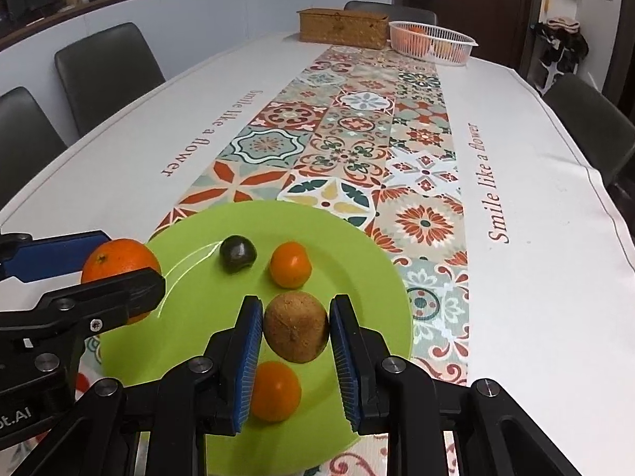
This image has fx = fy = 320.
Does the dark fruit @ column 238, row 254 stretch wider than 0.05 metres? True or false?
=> False.
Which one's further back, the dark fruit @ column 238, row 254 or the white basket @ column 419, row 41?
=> Between the dark fruit @ column 238, row 254 and the white basket @ column 419, row 41, the more distant from the lens is the white basket.
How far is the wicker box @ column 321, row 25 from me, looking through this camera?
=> From the look of it, the wicker box @ column 321, row 25 is 0.801 metres from the camera.
